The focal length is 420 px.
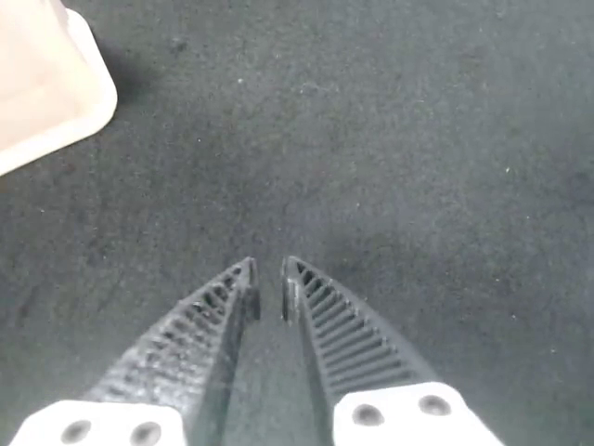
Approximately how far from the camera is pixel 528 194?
17.4cm

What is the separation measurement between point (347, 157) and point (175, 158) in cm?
7.6

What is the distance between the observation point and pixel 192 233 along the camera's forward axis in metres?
0.178

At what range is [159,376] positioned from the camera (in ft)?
0.284

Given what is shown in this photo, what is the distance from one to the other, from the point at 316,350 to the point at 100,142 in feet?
0.484

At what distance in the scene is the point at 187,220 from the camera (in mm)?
180

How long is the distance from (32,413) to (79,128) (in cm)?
11.9

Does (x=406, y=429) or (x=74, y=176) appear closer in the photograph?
(x=406, y=429)

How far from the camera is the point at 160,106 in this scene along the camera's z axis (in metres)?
0.195

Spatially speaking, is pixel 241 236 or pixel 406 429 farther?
pixel 241 236

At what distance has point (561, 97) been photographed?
185 mm

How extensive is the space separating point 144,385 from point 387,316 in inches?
4.15

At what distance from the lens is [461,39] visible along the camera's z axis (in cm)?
19.5

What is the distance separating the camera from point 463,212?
0.175m

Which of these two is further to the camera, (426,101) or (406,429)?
(426,101)

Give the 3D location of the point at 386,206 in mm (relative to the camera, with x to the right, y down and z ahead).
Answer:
(40, -5, 177)

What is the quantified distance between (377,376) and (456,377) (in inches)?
3.46

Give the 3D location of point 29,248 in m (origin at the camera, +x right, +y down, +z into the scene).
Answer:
(-0.112, 0.013, 0.180)

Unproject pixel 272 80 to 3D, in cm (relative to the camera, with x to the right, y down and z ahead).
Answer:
(-0.9, -6.4, 19.5)

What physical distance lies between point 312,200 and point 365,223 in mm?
24

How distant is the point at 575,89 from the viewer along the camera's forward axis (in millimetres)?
186
